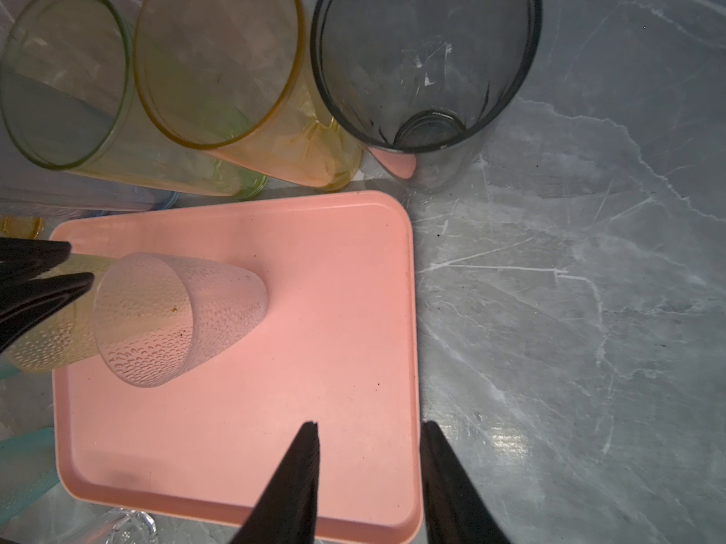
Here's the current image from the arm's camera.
Moving sideways at a steady speed, the frosted tumbler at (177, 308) would exit the picture slowest by heading which way, right or left?
[a] right
[b] left
Answer:
[a] right
For a narrow frame that holds only half the photo, left or right, which half should go in so the frosted tumbler is included?
[a] left
[b] right
Answer:
[a] left
